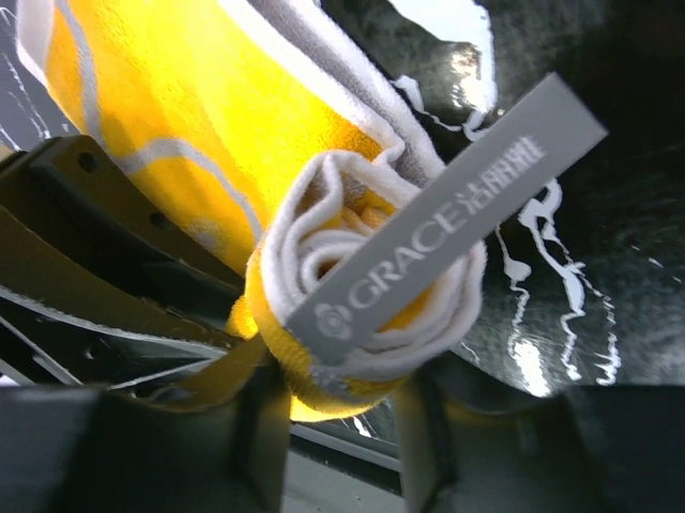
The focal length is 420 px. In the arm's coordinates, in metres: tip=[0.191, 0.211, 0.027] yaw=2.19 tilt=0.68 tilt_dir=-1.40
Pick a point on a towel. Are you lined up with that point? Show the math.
Towel: at (243, 112)
Where the gripper would land if lowered vertically: (369, 290)
Gap right in the image ~ -0.040 m
Gap up in the image ~ 0.065 m
Image right, in the arm's axes = (cos(yaw), sin(yaw)) = (cos(2.19), sin(2.19)) = (-0.580, 0.814)
Image up, in the arm's axes = (-sin(yaw), cos(yaw)) = (-0.814, -0.580)
Move = gap right * image right + gap up * image up = -0.040 * (-0.580, 0.814) + 0.065 * (-0.814, -0.580) = (-0.030, -0.070) m
Goal = tip + move = (0.191, 0.211) + (-0.030, -0.070) = (0.161, 0.141) m
Distance to move = sqrt((-0.030)**2 + (-0.070)**2) = 0.076 m
Lined up (within 0.02 m)? 0.076 >= 0.02, so no
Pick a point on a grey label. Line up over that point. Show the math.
Grey label: at (541, 138)
Where the gripper would land if lowered vertically: (369, 290)
Gap right in the image ~ 0.051 m
Gap up in the image ~ 0.073 m
Image right, in the arm's axes = (cos(yaw), sin(yaw)) = (cos(2.19), sin(2.19)) = (-0.580, 0.814)
Image up, in the arm's axes = (-sin(yaw), cos(yaw)) = (-0.814, -0.580)
Move = gap right * image right + gap up * image up = 0.051 * (-0.580, 0.814) + 0.073 * (-0.814, -0.580) = (-0.089, -0.001) m
Goal = tip + move = (0.191, 0.211) + (-0.089, -0.001) = (0.102, 0.210) m
Distance to move = sqrt((-0.089)**2 + (-0.001)**2) = 0.089 m
Lined up already (within 0.02 m)? 0.089 >= 0.02, so no
